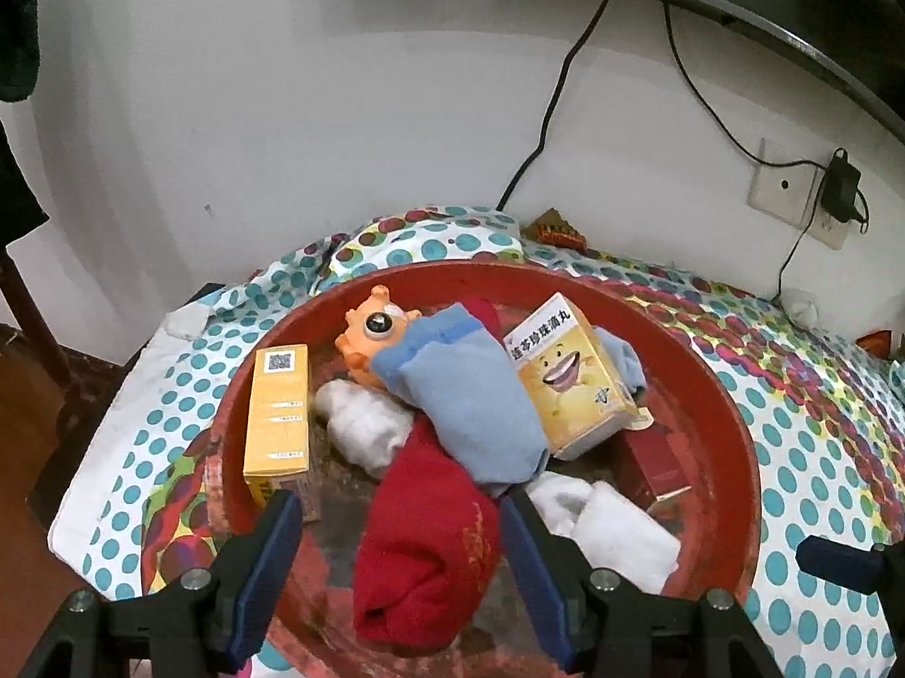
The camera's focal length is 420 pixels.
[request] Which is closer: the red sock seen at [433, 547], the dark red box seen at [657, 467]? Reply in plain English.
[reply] Of the red sock seen at [433, 547] and the dark red box seen at [657, 467], nearest the camera position is the red sock.
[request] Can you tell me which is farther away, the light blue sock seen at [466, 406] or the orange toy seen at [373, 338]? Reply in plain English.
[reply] Depth comparison of the light blue sock seen at [466, 406] and the orange toy seen at [373, 338]: the farther is the orange toy.
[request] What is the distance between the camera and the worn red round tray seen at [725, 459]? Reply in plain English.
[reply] The estimated depth of the worn red round tray seen at [725, 459] from the camera is 20.6 cm.
